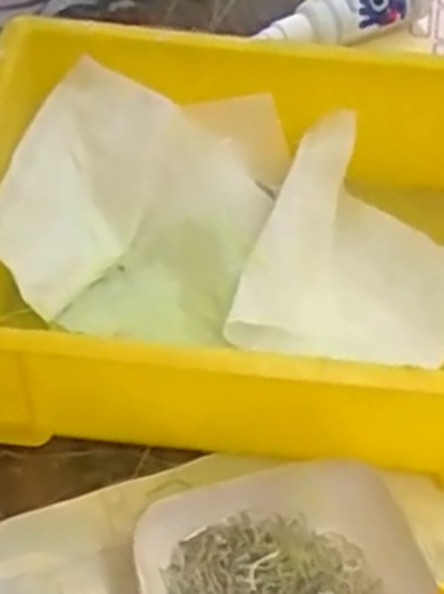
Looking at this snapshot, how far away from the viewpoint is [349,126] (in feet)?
1.368

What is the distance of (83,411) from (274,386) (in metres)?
0.078

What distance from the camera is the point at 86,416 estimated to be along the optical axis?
348 mm

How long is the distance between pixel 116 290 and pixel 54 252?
0.031m

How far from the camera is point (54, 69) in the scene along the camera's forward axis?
0.404 meters

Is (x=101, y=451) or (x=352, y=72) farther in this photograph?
(x=352, y=72)

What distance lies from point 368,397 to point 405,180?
0.173 metres

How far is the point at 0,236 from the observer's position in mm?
368

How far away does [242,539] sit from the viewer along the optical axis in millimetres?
327

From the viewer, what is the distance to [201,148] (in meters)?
0.411

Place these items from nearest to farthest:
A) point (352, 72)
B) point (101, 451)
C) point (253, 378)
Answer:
point (253, 378), point (101, 451), point (352, 72)

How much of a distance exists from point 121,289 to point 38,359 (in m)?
0.098

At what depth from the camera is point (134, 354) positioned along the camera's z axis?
300 mm

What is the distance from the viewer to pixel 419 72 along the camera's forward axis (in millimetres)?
409

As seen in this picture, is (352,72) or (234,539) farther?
(352,72)

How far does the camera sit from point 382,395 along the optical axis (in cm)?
31.0

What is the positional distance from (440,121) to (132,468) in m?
0.208

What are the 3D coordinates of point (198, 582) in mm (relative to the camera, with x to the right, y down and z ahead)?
(-8, 98, 319)

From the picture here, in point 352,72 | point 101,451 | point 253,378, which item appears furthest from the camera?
point 352,72

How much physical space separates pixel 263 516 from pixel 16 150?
6.99 inches

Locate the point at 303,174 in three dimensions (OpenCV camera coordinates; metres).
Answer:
(0.034, -0.051, 0.400)

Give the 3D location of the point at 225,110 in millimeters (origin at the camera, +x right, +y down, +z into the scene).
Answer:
(1, -82, 419)

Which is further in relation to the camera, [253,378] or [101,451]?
[101,451]
